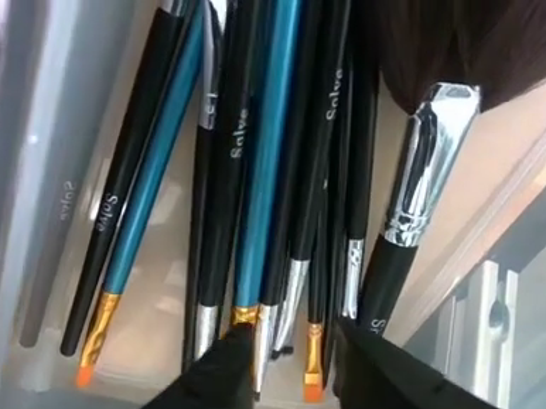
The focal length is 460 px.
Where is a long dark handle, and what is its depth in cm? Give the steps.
Position in the image: (392, 261)
Edges: (363, 277), (399, 291)
Size in pixels = √((399 - 363)² + (291 - 277)²) = 39 px
Physical size ≈ 1.2 cm
Depth = focal length · physical size / size in pixels = 460 · 1.2 / 39 = 14.2 cm
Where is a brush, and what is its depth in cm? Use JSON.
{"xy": [467, 51], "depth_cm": 10.2}
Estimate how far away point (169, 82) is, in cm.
10.8
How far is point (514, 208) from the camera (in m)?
0.153
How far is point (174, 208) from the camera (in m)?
0.129
